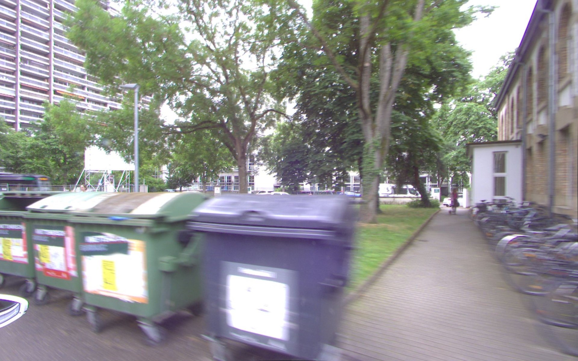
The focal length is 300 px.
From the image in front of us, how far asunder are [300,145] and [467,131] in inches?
1073

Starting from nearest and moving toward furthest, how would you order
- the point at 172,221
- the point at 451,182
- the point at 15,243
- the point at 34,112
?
1. the point at 172,221
2. the point at 15,243
3. the point at 451,182
4. the point at 34,112

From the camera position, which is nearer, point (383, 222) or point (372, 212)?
point (372, 212)

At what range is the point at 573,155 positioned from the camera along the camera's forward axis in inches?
324

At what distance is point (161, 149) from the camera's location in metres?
17.9

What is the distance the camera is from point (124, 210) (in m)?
2.86

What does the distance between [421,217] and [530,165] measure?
521cm

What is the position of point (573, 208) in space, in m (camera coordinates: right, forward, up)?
(7.76, 8.07, -0.60)

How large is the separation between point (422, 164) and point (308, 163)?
10035 millimetres

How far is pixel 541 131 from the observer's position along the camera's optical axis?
11026 millimetres

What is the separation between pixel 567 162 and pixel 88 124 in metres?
16.6

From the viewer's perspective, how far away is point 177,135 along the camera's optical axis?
16.9 metres

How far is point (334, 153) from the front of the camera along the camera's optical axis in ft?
56.6

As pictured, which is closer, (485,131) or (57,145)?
(485,131)

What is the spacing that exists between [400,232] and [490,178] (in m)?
8.52

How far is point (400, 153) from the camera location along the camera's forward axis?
2155 cm

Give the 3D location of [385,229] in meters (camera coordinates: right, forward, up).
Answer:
(3.06, 9.38, -1.34)

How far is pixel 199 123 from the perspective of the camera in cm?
1570

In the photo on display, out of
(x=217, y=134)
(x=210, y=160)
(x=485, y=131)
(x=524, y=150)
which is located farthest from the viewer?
(x=485, y=131)

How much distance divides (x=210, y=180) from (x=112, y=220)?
61.0m

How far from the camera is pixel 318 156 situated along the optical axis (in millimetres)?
17159

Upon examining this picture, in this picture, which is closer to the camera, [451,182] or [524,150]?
[524,150]

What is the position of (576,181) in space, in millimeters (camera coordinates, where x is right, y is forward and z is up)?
(7613, 7825, 102)
